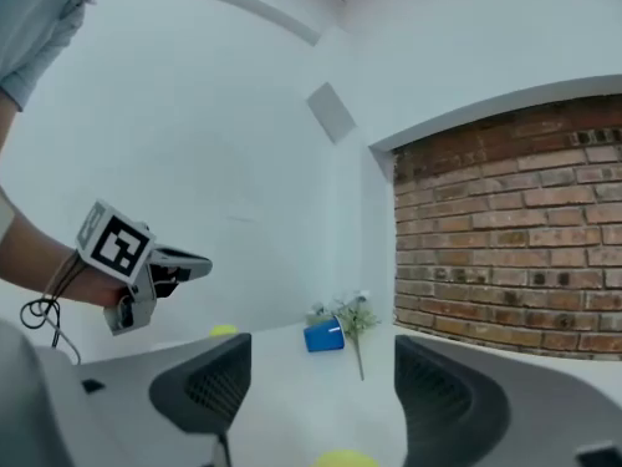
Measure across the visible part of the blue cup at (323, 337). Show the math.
Actual span ≈ 7.8 cm
Opposite edges: (306, 343), (342, 331)
Apparent span = √((342 - 306)² + (343 - 331)²) = 38 px
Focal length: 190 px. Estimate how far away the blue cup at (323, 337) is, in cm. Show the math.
Depth = focal length × actual span / apparent span = 190 × 7.8 / 38 = 39.0 cm
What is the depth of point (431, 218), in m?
0.643
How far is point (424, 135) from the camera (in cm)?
59.6
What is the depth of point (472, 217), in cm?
52.4
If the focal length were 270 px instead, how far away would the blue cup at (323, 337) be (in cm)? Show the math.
Depth = focal length × actual span / apparent span = 270 × 7.8 / 38 = 55.4 cm
